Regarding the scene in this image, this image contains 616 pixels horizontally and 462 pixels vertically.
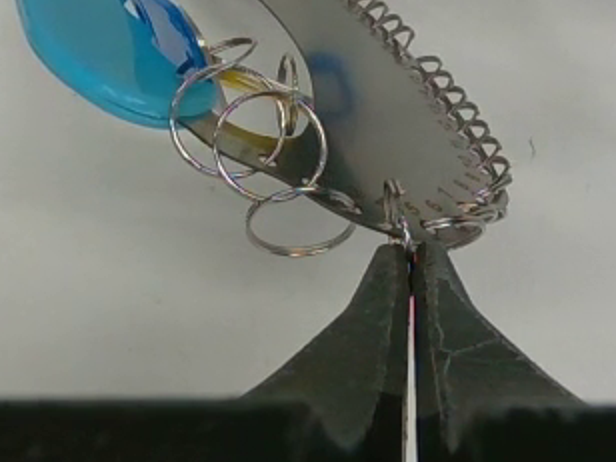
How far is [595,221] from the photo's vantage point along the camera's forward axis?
38.0 centimetres

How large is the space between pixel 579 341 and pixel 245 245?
0.190 meters

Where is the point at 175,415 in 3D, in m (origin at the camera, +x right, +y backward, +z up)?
(-0.006, -0.036, -0.008)

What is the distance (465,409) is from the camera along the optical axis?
73 millimetres

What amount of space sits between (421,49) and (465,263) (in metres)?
0.100

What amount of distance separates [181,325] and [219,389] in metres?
0.032

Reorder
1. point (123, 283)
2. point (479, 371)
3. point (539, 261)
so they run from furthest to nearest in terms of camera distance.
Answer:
point (539, 261) > point (123, 283) > point (479, 371)

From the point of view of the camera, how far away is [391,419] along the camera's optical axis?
73 mm

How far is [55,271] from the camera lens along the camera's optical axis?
28.9 cm

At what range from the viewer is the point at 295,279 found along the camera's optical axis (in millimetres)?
324

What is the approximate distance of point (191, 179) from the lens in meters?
0.298

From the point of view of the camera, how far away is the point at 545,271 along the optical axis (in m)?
0.374

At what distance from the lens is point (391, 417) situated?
0.074 meters

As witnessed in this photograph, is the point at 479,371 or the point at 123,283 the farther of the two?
the point at 123,283

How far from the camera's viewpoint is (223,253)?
0.310 metres

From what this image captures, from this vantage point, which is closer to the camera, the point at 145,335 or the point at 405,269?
the point at 405,269

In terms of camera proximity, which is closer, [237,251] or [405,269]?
[405,269]

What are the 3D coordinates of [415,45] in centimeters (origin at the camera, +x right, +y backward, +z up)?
(4.5, -31.9, 7.8)

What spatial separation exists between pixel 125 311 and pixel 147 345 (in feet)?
0.053

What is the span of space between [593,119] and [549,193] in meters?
0.043

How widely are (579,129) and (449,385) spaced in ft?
1.018

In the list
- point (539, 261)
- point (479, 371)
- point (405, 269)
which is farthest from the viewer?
point (539, 261)

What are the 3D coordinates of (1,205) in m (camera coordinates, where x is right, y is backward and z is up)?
(-0.101, -0.277, 0.009)
